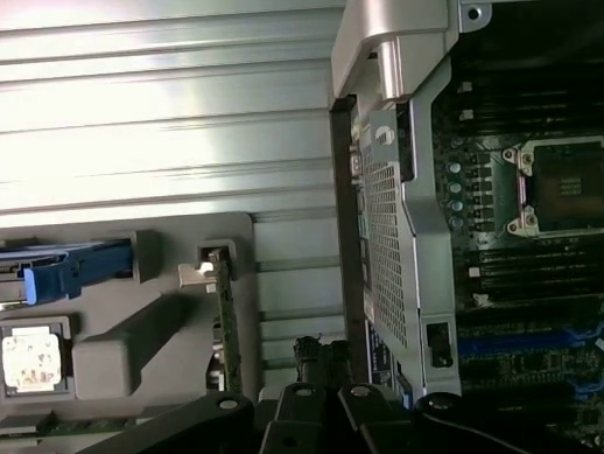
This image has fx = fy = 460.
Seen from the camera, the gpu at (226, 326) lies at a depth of 0.292 m.
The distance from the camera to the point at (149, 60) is 0.360 m.
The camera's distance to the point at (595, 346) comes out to 0.358 m.
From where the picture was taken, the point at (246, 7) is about 0.358 m away.
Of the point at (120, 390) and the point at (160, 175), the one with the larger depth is the point at (160, 175).
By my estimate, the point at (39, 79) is 0.360 m from the camera.
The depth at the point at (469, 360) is 0.357 m.
